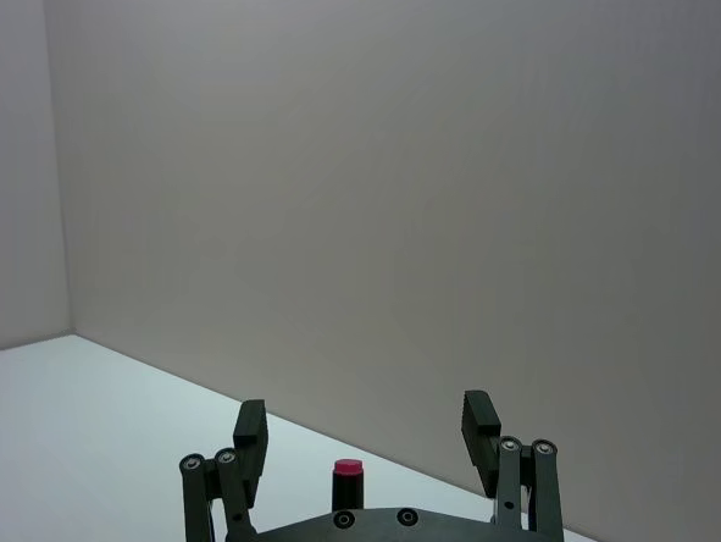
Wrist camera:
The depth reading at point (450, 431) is 45.5cm.
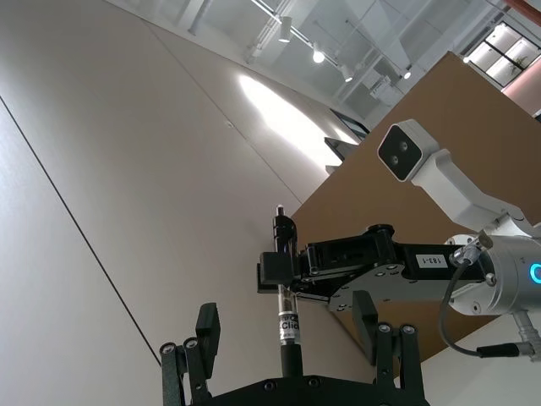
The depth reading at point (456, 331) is 82.6cm.
